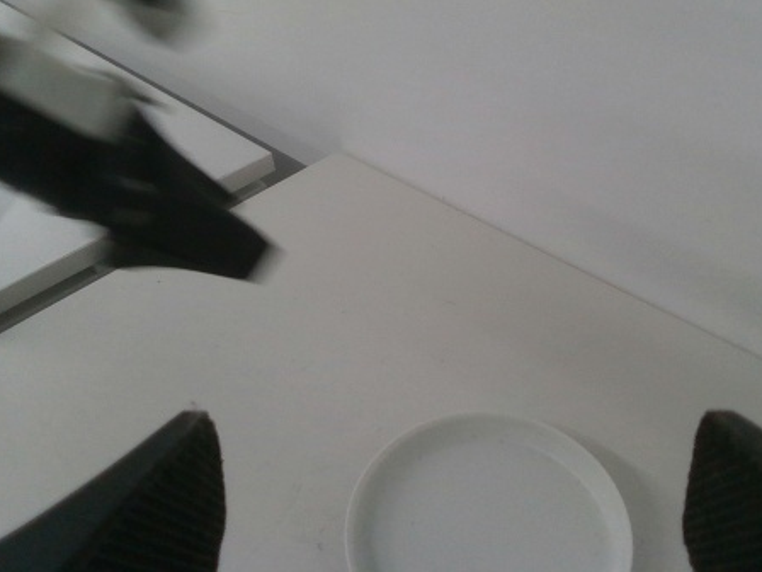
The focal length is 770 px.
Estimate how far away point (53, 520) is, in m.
0.084
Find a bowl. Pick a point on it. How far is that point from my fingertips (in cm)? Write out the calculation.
Where the fingertips would meet: at (458, 468), depth ≈ 11.9 cm
Bowl: at (487, 503), depth ≈ 54.0 cm
Ahead = object depth - fingertip depth = 54.0 - 11.9 = 42.1 cm
Right of the fingertips ≈ 4.4 cm
Down from the fingertips ≈ 13.6 cm
Straight-line distance = √(ahead² + right² + down²) = √(42.1² + 4.4² + 13.6²) = 44.5 cm
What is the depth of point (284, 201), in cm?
81.9
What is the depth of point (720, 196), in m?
0.573
